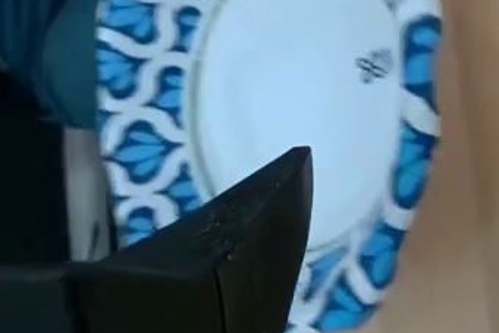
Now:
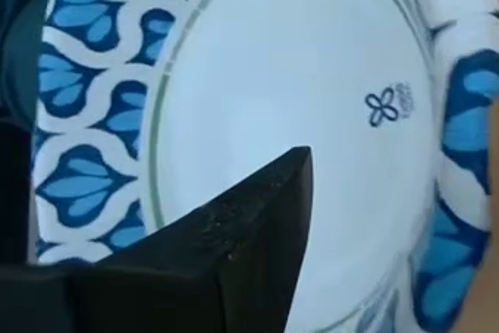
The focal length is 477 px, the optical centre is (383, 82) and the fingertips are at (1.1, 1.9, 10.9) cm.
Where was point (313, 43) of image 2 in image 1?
[315, 24]
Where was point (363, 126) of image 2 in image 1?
[356, 84]
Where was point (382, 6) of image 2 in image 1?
out of view
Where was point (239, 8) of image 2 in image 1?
out of view
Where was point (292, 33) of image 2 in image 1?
[299, 17]
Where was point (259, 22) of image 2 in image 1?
[272, 12]
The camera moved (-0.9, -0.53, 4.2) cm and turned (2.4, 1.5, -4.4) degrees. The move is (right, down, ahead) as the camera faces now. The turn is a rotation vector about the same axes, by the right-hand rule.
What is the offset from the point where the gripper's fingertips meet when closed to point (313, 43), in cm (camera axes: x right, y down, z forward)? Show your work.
In image 1: (315, 24)
Lens distortion: small
Corrected for the turn = (315, 24) rotated by (-2.4, -1.5, 4.4) degrees = (306, 38)
Disparity in x = 306 - 313 = -7 px, too small to triangulate
Depth by eye ≈ 14.9 cm
Right of the camera = (x - centre x) * depth / focal length = (313 - 383) * 14.9 / 477 = -2.2 cm
Down from the camera = (y - centre y) * depth / focal length = (43 - 82) * 14.9 / 477 = -1.2 cm
Offset = (right, down, depth) - fingertips = (-2.2, -1.2, 14.9) - (1.1, 1.9, 10.9) = (-3.3, -3.1, 4.0) cm
If I closed now, would that point be between the fingertips? no
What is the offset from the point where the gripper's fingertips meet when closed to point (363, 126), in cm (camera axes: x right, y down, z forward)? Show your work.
In image 1: (356, 84)
Lens distortion: small
Corrected for the turn = (356, 84) rotated by (-2.4, -1.5, 4.4) degrees = (343, 101)
Disparity in y = 101 - 126 = -25 px
Pixels from centre = 101 - 82 = 19 px
Depth = (focal length * move down - pixels from centre * move ahead) / disparity = (477 * (-0.53) - 19 * 4.2) / (-25) = (-252.81 - 79.8) / (-25) = -332.61 / (-25) = 13.3 cm
Right of the camera = (x - centre x) * depth / focal length = (363 - 383) * 13.3 / 477 = -0.6 cm
Down from the camera = (y - centre y) * depth / focal length = (126 - 82) * 13.3 / 477 = 1.2 cm
Offset = (right, down, depth) - fingertips = (-0.6, 1.2, 13.3) - (1.1, 1.9, 10.9) = (-1.7, -0.7, 2.4) cm
If I closed now, would that point be between the fingertips? no
